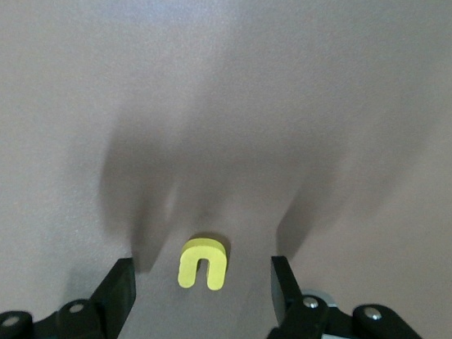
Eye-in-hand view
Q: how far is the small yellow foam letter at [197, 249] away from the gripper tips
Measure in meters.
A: 0.019 m
